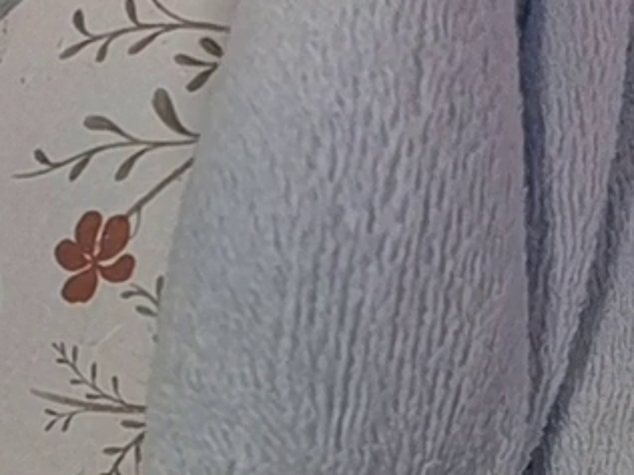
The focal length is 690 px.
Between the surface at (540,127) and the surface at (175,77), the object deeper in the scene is the surface at (175,77).
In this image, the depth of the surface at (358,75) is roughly 7.9cm.
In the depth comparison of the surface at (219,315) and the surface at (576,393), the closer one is the surface at (219,315).
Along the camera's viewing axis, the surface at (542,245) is 10.2cm out.
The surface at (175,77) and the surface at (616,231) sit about 9.0cm from each other.
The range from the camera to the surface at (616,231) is 10.8cm.
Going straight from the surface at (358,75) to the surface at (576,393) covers 6.1cm.
